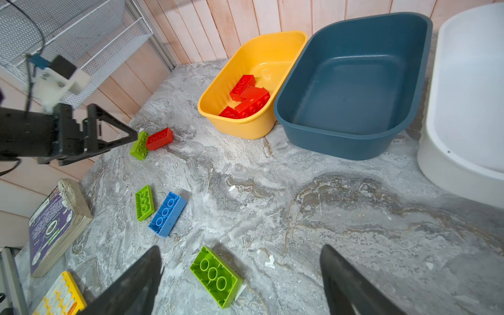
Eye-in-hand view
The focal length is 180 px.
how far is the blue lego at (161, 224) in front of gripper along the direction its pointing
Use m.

around 0.153 m

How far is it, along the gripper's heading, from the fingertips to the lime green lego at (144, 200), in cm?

around 21.9 cm

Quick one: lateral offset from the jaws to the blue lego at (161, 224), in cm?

13.6 cm to the left

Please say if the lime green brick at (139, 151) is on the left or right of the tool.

left

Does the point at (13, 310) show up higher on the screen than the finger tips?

no

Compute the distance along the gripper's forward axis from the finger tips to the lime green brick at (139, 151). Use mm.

around 334 mm

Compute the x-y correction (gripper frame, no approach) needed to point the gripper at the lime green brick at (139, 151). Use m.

0.260 m to the left / 0.101 m down

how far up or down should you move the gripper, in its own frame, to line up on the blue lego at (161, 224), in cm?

14.2 cm down

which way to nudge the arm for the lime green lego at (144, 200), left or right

left

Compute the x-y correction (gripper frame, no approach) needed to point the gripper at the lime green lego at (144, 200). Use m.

0.200 m to the left / 0.149 m down

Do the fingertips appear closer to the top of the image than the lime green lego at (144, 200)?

no

